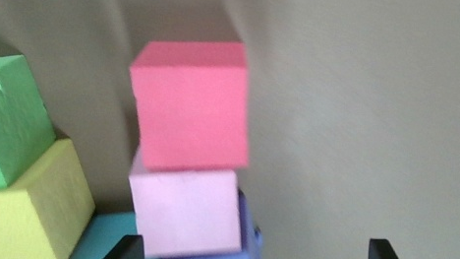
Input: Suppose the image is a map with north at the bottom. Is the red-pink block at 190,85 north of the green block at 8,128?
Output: no
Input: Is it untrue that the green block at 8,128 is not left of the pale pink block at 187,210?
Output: yes
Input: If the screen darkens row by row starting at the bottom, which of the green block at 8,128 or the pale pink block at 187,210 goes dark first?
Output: the pale pink block
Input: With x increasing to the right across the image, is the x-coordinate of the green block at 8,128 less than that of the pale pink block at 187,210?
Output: yes
